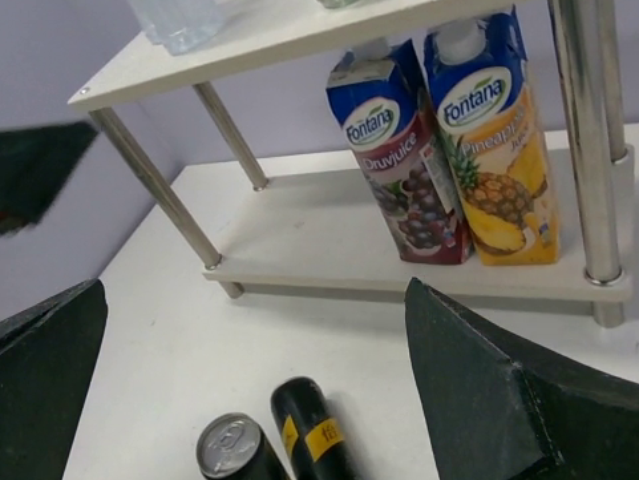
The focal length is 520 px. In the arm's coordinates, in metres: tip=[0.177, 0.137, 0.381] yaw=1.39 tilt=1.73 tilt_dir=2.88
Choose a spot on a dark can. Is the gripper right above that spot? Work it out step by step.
Dark can: pixel (238, 459)
Going straight down, the gripper lands: below the picture
Error right in the picture: about -0.143 m
Error up in the picture: about 0.087 m
Picture right, in the arm's axes = (cos(yaw), sin(yaw)) = (cos(1.39), sin(1.39)) = (0.180, 0.984)
Picture up, in the arm's axes = (-sin(yaw), cos(yaw)) = (-0.984, 0.180)
Move = error right * picture right + error up * picture up = -0.143 * (0.180, 0.984) + 0.087 * (-0.984, 0.180) = (-0.111, -0.125) m
Goal = tip + move = (0.177, 0.137) + (-0.111, -0.125) = (0.066, 0.012) m
Length of the move = sqrt((-0.111)^2 + (-0.125)^2) = 0.167 m
Lined up (within 0.02 m)? 0.167 >= 0.02, so no
